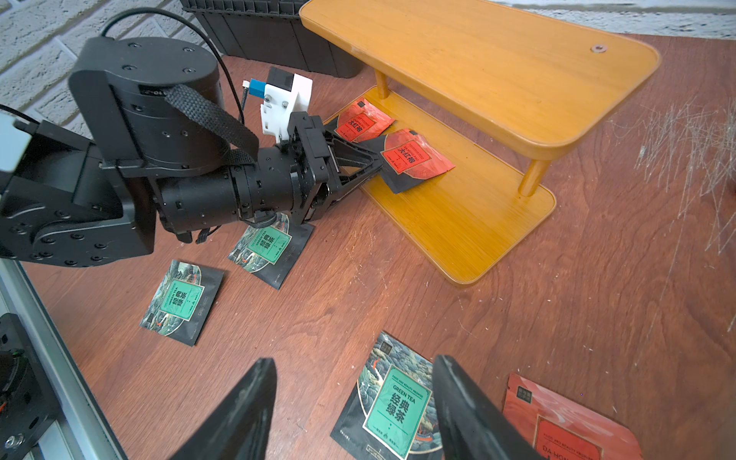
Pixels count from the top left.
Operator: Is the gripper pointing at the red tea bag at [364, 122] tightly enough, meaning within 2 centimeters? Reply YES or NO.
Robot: NO.
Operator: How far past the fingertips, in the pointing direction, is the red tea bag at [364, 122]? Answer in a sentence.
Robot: Counting only the direction the gripper points, the red tea bag at [364, 122] is ahead of the jaw tips by 33.0 centimeters.
